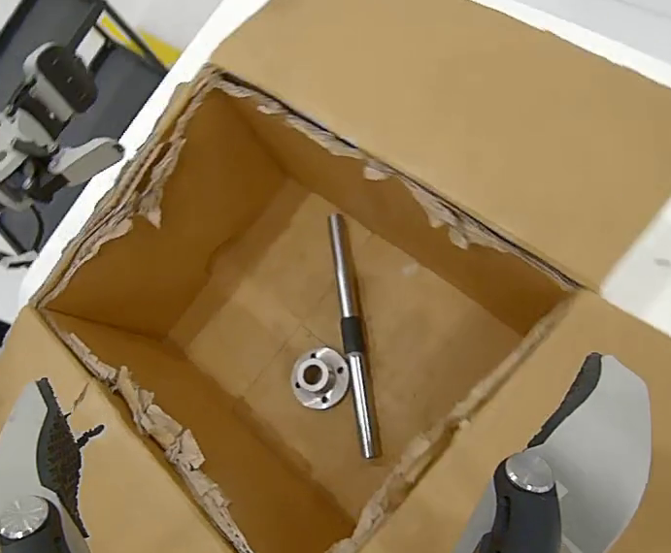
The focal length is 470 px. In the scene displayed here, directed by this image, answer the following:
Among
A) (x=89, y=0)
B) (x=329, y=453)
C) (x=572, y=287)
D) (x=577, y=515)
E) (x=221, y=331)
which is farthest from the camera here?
(x=89, y=0)

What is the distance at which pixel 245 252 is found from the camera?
0.49 meters

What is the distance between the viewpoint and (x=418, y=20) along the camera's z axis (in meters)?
0.31

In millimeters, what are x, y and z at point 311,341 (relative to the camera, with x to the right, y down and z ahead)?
(-32, 65, 438)

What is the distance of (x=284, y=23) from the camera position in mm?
348

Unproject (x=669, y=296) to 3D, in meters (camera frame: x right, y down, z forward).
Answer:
(0.252, 0.015, 0.359)

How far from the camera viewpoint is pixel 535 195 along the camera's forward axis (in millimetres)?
252

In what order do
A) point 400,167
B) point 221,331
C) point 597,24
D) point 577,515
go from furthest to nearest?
point 597,24, point 221,331, point 400,167, point 577,515

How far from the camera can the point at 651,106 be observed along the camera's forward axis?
256mm

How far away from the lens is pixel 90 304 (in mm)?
385

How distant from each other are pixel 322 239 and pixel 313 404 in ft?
0.53

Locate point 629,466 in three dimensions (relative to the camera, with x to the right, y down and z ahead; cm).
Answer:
(5.5, 3.6, 8.4)

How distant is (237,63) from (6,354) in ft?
0.92

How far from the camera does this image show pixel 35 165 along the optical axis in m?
0.35

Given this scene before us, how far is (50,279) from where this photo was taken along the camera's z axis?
1.167ft

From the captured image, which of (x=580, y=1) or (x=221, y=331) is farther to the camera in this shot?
(x=580, y=1)

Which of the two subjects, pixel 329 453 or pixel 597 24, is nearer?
pixel 329 453

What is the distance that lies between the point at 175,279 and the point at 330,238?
156 mm

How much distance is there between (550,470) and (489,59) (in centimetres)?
26.7

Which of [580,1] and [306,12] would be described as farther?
[580,1]

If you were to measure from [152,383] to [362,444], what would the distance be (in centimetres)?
17.7

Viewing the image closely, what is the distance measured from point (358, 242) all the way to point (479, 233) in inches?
7.94

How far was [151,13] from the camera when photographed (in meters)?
1.74
